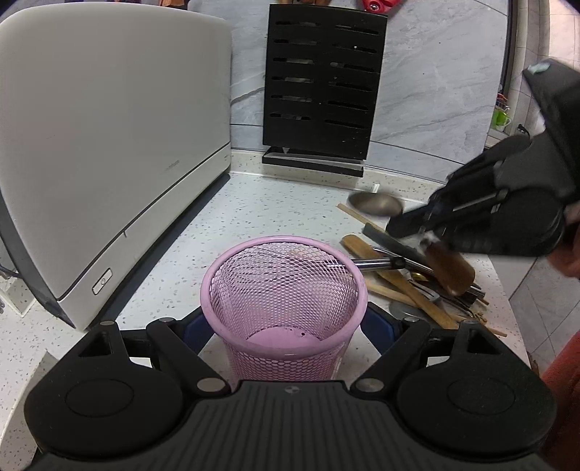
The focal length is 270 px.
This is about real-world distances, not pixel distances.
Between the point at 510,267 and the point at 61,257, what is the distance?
1.555 m

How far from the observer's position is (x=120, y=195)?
0.672 feet

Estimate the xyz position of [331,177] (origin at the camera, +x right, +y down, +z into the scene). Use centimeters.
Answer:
(6.9, -10.8, 44.2)

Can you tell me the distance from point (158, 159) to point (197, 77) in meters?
0.122

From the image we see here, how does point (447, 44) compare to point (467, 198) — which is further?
point (447, 44)

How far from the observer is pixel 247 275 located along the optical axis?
6.94 inches

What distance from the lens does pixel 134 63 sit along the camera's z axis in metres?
0.164

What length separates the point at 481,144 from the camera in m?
0.354

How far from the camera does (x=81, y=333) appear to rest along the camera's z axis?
191mm

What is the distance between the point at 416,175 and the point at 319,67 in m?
0.243

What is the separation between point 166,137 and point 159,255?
132 millimetres

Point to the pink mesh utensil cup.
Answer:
(286, 290)

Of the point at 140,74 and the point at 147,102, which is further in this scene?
the point at 147,102

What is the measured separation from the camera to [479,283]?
280 millimetres

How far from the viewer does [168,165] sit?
0.893ft

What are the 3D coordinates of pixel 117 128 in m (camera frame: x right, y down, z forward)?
(-0.144, -0.094, 0.176)

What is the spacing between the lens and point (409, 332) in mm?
89
